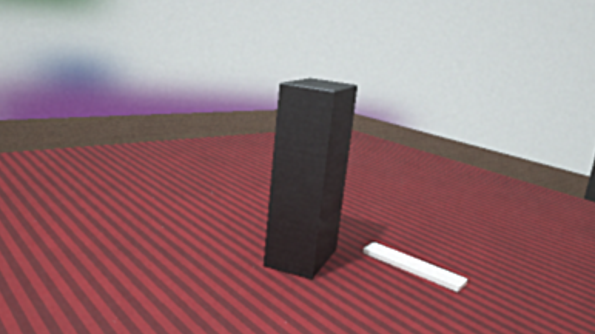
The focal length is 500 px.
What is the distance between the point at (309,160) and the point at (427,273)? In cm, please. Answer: 12.9 cm
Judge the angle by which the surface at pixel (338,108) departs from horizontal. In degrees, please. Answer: 89°
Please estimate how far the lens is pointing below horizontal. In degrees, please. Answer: 16°
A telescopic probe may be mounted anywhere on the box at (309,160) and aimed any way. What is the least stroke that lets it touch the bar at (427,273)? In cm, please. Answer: 2.2 cm
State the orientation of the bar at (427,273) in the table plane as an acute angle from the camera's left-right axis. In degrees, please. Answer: 40°
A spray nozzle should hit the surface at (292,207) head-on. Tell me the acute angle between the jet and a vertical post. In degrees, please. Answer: 90°
